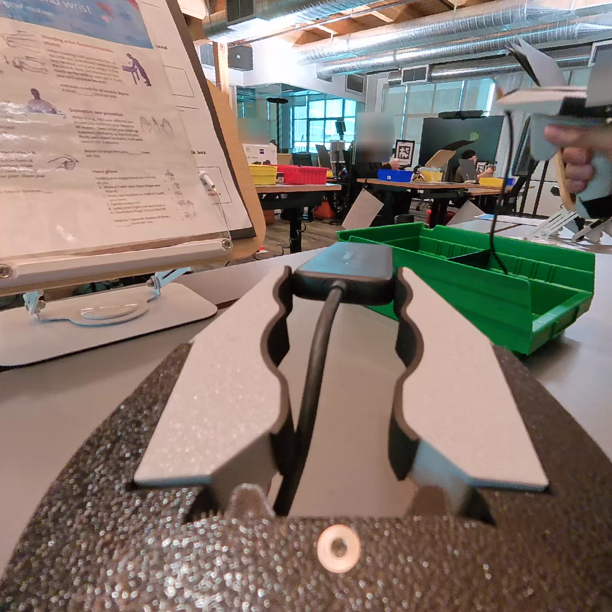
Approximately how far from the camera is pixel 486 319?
358 mm

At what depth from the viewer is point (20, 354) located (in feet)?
1.25

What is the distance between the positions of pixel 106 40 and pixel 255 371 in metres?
0.47

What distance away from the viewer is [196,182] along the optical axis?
1.389ft

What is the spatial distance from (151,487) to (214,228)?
15.02 inches

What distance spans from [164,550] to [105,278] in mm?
350

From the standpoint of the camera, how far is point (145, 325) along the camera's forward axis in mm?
445

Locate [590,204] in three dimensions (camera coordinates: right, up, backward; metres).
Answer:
(0.302, 0.107, -0.341)

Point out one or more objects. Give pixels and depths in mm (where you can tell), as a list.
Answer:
- black cable (493, 224)
- document stand (60, 94): 358 mm
- black USB hub (344, 268): 139 mm
- green bin (512, 288): 323 mm

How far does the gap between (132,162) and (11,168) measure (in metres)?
0.10

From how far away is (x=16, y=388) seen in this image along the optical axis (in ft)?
1.10

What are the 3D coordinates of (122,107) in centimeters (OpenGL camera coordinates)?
(-18.7, 20.6, -38.9)

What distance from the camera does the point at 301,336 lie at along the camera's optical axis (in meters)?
0.43

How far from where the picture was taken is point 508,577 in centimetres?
4.4

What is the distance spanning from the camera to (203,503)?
6.3 cm
